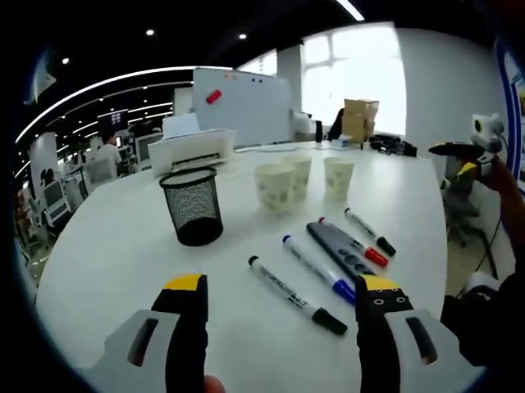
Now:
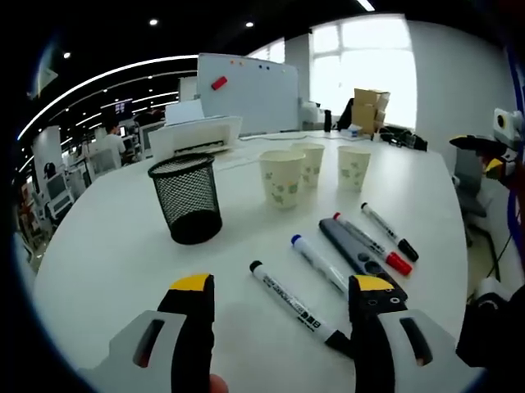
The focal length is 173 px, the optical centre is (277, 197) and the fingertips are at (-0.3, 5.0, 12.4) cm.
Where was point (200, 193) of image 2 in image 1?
[204, 202]
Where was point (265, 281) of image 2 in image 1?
[261, 271]
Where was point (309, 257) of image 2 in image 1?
[298, 253]
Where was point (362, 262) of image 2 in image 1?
[342, 256]
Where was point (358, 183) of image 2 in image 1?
[343, 191]
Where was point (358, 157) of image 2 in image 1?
[343, 167]
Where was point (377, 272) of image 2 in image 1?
[355, 263]
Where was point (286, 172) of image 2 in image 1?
[278, 183]
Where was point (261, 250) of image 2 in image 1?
[257, 249]
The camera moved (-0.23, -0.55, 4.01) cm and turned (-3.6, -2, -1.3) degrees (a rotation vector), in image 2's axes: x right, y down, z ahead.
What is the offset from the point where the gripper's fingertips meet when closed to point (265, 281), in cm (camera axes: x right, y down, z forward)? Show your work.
Match in image 1: (261, 271)
Lens distortion: small
With the camera's turn undone = (261, 271) rotated by (3.6, 2, 1.3) degrees = (266, 258)
Parallax in y = 258 - 281 = -23 px
Pixels from centre = 258 - 197 = 61 px
Depth = (focal length * move down - pixels from centre * move ahead) / parallax = (173 * (-0.55) - 61 * 4.01) / (-23) = (-95.15 - 244.61) / (-23) = -339.76 / (-23) = 14.8 cm
Right of the camera ≈ -1.1 cm
Down from the camera ≈ 7.9 cm
From the fingertips = (right, down, depth) - fingertips = (-1.1, 7.9, 14.8) - (-0.3, 5.0, 12.4) = (-0.8, 2.9, 2.4) cm
Would closing now pinch that exact spot? no
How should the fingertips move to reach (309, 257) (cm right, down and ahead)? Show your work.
Match in image 1: (298, 253)
Lens distortion: small
With the camera's turn undone = (298, 253) rotated by (3.6, 2, 1.3) degrees = (303, 242)
Parallax in y = 242 - 257 = -15 px
Pixels from centre = 242 - 197 = 45 px
Depth = (focal length * move down - pixels from centre * move ahead) / parallax = (173 * (-0.55) - 45 * 4.01) / (-15) = (-95.15 - 180.45) / (-15) = -275.6 / (-15) = 18.4 cm
Right of the camera ≈ 3.6 cm
Down from the camera ≈ 6.8 cm
From the fingertips = (right, down, depth) - fingertips = (3.6, 6.8, 18.4) - (-0.3, 5.0, 12.4) = (3.9, 1.8, 6.0) cm
Would closing now pinch that exact spot? no
